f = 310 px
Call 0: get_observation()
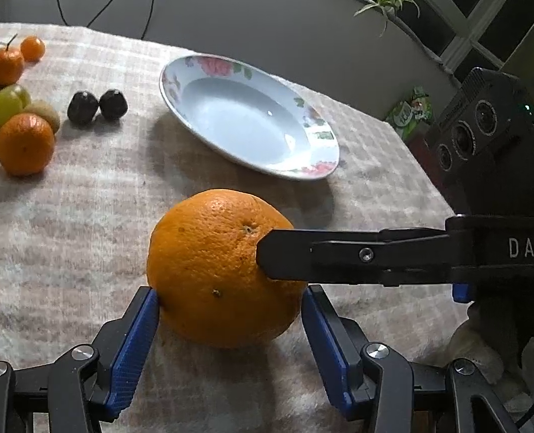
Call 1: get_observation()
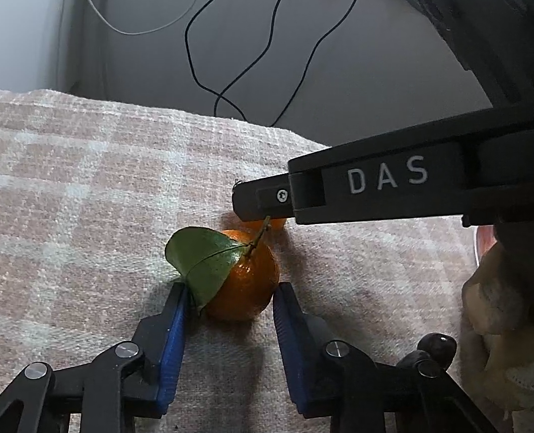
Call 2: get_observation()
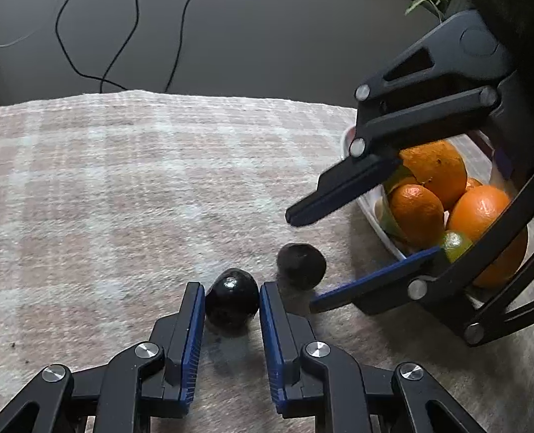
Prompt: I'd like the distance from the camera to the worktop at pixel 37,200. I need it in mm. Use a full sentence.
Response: The range from the camera to the worktop at pixel 37,200 is 133 millimeters.

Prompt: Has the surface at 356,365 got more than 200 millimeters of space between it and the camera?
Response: no

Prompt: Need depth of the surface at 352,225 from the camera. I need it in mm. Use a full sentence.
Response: From the lens, the surface at 352,225 is about 205 millimeters away.

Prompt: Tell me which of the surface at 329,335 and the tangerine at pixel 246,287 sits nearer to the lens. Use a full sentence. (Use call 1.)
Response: Of the surface at 329,335 and the tangerine at pixel 246,287, the lower depth value goes to the surface at 329,335.

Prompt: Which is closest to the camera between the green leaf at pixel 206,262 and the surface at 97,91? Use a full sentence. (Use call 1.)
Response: Between the surface at 97,91 and the green leaf at pixel 206,262, the nearer to the camera turns out to be the green leaf at pixel 206,262.

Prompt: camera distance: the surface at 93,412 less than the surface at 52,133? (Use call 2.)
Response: yes

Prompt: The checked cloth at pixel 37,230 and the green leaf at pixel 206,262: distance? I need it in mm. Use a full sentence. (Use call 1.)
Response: The distance of the checked cloth at pixel 37,230 from the green leaf at pixel 206,262 is about 84 millimeters.

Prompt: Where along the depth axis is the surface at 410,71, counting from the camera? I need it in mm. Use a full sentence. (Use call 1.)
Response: The camera is separated from the surface at 410,71 by 490 millimeters.

